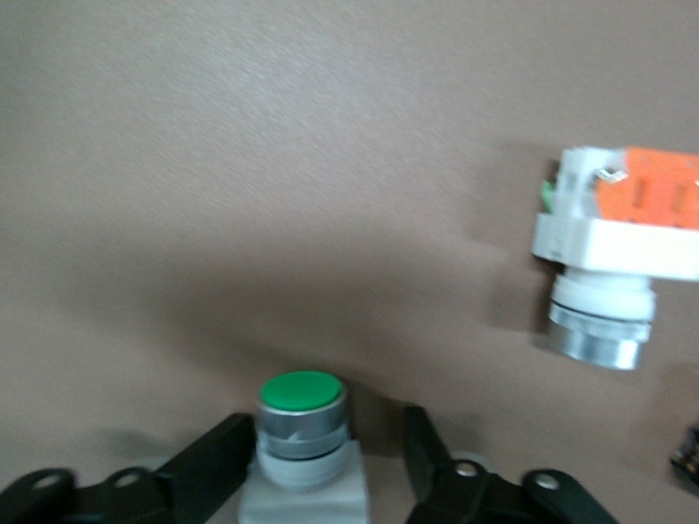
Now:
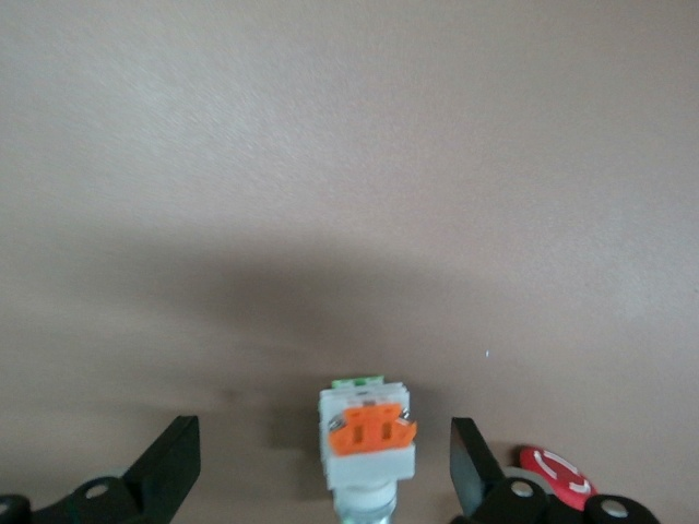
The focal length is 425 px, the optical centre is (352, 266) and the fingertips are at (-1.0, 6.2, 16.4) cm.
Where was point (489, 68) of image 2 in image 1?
out of view
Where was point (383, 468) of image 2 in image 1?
[660, 255]
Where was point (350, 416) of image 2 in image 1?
[633, 163]
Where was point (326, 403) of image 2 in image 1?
[578, 157]
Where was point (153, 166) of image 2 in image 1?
out of view
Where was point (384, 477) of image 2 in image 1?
[655, 270]
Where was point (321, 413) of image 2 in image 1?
[567, 172]
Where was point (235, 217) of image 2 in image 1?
out of view
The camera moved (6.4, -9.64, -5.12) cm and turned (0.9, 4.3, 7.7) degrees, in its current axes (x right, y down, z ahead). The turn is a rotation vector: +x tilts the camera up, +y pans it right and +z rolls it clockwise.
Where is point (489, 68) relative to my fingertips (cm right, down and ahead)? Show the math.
Same point in image 1: out of view, so can't triangulate
Estimated depth ≈ 18.5 cm
Right of the camera = (x − centre x) × depth / focal length = (489 − 352) × 18.5 / 425 = 6.0 cm
Down from the camera = (y − centre y) × depth / focal length = (68 − 266) × 18.5 / 425 = -8.6 cm
Offset = (right, down, depth) − fingertips = (6.0, -8.6, 18.5) − (-1.0, 6.2, 16.4) = (7.0, -14.8, 2.1) cm
Is that point where the fingertips would close? no
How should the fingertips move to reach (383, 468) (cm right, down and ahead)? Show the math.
Same point in image 1: (660, 255)
Lens distortion: small
Corrected for the turn = (660, 255) rotated by (-0.9, -4.3, -7.7) degrees = (610, 225)
Disparity in y = 225 − 468 = -243 px
Pixels from centre = 225 − 266 = -41 px
Depth = (focal length × move down − pixels from centre × move ahead) / disparity = (425 × (-9.64) − (-41) × (-5.12)) / (-243) = (-4097 − 209.92) / (-243) = -4306.92 / (-243) = 17.7 cm
Right of the camera = (x − centre x) × depth / focal length = (383 − 352) × 17.7 / 425 = 1.3 cm
Down from the camera = (y − centre y) × depth / focal length = (468 − 266) × 17.7 / 425 = 8.4 cm
Offset = (right, down, depth) − fingertips = (1.3, 8.4, 17.7) − (-1.0, 6.2, 16.4) = (2.3, 2.2, 1.3) cm
Is that point where the fingertips would close? no
